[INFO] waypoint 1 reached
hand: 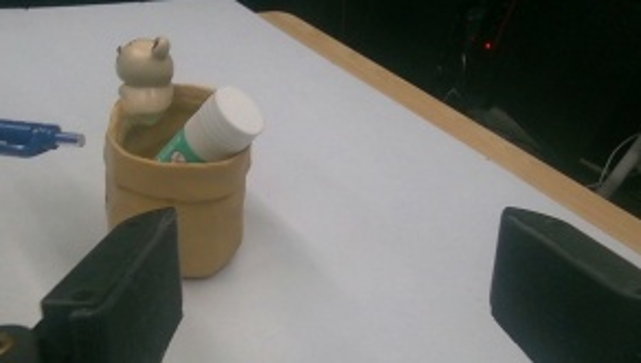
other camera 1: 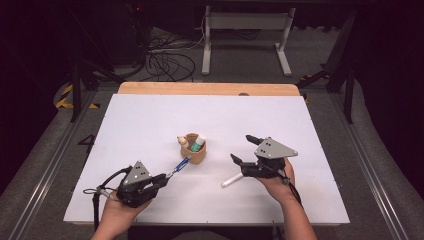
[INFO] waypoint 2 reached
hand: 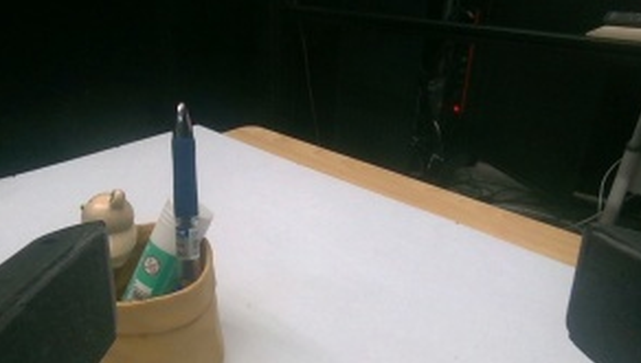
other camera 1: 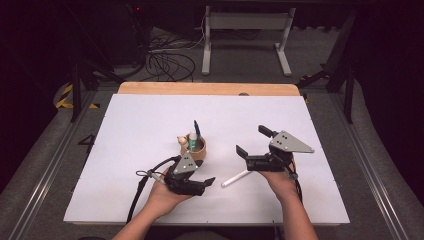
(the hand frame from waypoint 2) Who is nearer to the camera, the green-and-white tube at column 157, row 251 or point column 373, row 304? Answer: green-and-white tube at column 157, row 251
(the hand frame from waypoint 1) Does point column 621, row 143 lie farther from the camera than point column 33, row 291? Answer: yes
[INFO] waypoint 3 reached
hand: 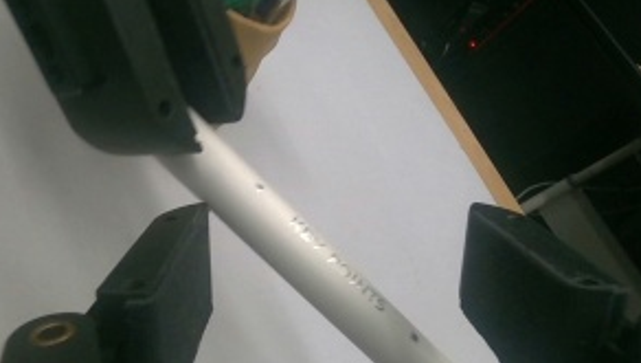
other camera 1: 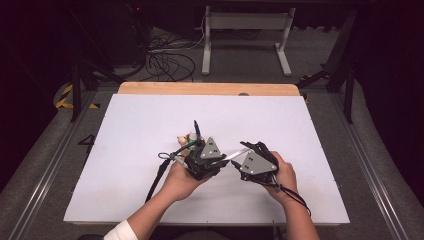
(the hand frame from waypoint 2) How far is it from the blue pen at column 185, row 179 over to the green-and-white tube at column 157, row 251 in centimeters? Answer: 4.6
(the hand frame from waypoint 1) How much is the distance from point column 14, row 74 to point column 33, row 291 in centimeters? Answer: 22.6
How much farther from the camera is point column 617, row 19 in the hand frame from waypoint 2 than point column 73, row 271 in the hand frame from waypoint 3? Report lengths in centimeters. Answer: 112.8
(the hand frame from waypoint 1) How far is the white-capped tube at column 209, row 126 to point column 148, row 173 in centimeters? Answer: 3.2
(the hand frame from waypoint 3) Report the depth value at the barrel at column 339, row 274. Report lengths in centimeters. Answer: 10.0
